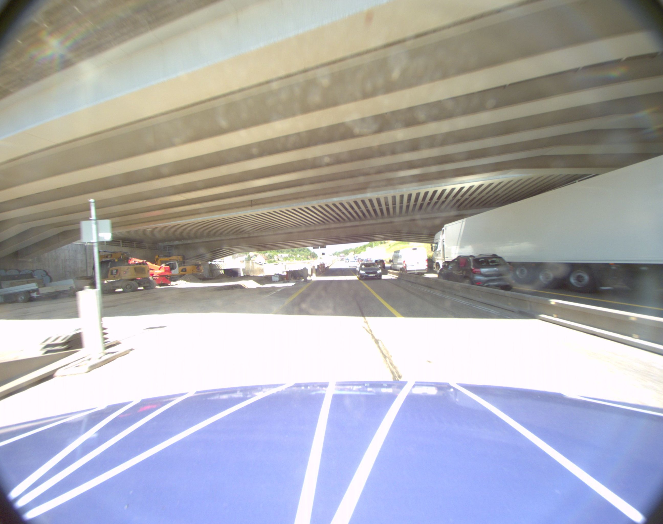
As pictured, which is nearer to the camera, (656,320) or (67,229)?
(656,320)

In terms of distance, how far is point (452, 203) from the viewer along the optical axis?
78.5ft

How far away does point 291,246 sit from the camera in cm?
4551

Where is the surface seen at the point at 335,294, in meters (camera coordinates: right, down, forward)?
(0.16, 1.50, 11.78)

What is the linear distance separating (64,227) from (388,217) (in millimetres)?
30190

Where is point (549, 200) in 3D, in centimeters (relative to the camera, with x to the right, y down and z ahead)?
(868, -258, 933)

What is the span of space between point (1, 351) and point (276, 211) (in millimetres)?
19248

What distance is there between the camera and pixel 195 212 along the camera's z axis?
15444 mm

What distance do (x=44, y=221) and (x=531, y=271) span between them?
92.2ft

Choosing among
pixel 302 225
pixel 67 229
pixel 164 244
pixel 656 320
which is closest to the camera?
pixel 656 320

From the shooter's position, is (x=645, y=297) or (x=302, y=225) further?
(x=302, y=225)

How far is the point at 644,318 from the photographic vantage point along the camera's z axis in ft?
17.8

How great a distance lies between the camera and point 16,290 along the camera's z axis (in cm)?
1673

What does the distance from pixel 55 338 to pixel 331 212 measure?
21.1 meters

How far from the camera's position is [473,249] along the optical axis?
14653mm

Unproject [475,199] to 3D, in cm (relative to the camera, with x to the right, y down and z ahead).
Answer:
(1446, -657, 2366)

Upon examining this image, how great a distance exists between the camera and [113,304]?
1481cm

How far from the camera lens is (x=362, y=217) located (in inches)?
1117

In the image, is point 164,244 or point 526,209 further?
point 164,244

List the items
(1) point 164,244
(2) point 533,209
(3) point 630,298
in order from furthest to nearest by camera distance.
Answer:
(1) point 164,244 > (2) point 533,209 > (3) point 630,298

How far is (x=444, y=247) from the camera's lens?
19.2 metres

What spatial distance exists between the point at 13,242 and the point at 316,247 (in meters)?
36.7

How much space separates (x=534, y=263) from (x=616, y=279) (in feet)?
9.93
